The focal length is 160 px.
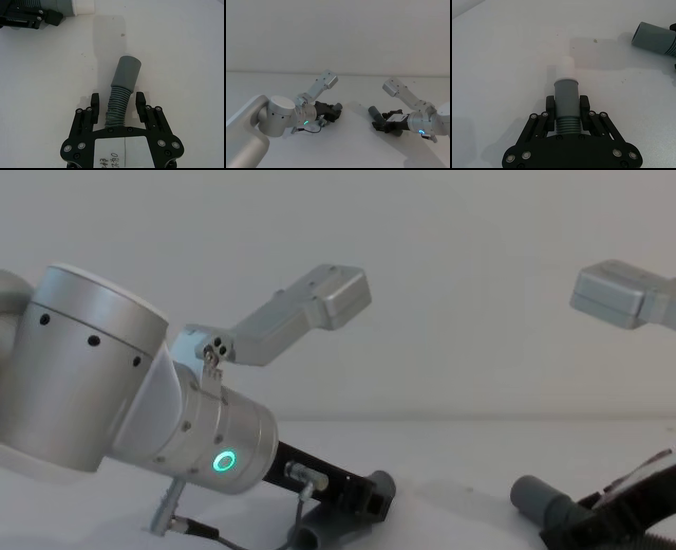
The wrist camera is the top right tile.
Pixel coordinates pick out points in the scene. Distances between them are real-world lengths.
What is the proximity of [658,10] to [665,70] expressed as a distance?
4.08 inches

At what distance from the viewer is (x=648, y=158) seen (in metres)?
0.147

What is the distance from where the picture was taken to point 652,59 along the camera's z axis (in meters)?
0.192

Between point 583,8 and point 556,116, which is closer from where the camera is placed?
point 556,116

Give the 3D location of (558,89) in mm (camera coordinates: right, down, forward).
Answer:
(-6, 6, 156)

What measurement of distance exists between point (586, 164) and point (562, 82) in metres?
0.084

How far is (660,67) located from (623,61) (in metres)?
0.044

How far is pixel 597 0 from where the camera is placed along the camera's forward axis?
23.8 centimetres

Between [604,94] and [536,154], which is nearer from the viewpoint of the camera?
[536,154]

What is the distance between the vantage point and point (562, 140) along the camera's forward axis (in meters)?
0.108

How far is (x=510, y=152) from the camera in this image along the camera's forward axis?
0.327 ft

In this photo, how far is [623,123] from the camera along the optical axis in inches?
6.33

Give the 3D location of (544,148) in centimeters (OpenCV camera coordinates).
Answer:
(-1.3, 4.2, 10.3)

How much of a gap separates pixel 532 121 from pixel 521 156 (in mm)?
43

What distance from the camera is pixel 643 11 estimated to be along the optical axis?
0.228 meters

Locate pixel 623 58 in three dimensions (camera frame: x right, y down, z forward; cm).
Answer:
(7.3, -3.2, 19.3)

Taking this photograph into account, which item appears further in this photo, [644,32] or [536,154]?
[644,32]

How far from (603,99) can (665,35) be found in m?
0.100

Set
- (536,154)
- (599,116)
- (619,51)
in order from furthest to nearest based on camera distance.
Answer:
(619,51) → (599,116) → (536,154)

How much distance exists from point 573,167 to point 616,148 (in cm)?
3.2

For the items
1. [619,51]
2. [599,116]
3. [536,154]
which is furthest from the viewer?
[619,51]

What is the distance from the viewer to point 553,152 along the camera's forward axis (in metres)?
0.099

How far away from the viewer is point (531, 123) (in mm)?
136
